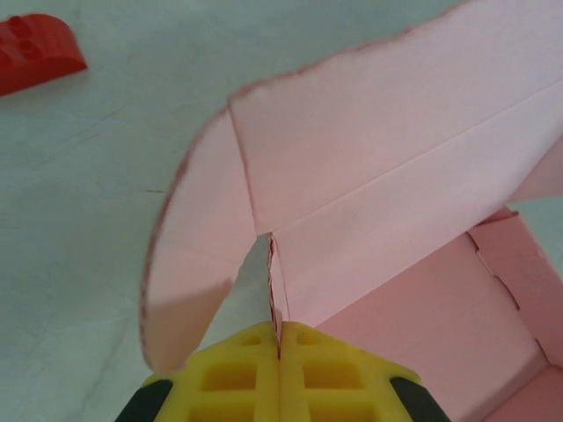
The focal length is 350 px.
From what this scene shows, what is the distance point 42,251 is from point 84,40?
5.49 inches

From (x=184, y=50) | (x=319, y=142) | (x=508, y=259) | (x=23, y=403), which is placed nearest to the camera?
(x=319, y=142)

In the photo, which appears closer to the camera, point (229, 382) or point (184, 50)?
point (229, 382)

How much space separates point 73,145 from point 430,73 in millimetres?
207

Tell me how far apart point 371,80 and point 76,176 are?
0.196 meters

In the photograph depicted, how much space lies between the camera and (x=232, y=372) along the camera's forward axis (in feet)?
0.234

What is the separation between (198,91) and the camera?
22.8 cm

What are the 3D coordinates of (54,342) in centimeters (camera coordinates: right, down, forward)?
(-11.9, 7.0, 18.4)

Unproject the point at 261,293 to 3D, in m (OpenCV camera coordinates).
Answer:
(-0.009, 0.048, 0.204)

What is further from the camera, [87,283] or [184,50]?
[184,50]

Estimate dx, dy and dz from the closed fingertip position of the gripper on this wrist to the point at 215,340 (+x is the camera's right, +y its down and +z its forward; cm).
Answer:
(-3.5, 3.8, 10.2)

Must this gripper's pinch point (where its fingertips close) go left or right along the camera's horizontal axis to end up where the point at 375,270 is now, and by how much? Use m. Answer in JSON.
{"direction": "right", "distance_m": 0.050}

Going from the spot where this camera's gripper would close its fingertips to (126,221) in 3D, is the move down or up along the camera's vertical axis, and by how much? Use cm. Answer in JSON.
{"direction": "up", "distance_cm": 2.9}

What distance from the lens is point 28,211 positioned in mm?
197

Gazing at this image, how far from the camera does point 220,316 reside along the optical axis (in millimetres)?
198

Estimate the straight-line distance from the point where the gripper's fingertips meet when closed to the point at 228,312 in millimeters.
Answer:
112

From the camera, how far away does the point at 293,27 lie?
24.9 centimetres

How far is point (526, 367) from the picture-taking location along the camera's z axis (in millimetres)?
213

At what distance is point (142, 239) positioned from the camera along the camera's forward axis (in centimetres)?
20.2

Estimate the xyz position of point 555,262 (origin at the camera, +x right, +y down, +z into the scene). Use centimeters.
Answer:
(19.1, 3.4, 23.4)

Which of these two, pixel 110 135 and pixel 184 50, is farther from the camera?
pixel 184 50

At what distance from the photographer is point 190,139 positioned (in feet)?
0.720

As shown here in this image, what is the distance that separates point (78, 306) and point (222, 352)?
15.3 cm

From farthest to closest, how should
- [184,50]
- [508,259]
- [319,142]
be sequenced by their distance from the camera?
[184,50] > [508,259] > [319,142]

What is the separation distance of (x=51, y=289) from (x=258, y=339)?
162mm

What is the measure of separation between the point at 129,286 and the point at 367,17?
0.253 m

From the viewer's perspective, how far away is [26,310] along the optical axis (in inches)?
7.29
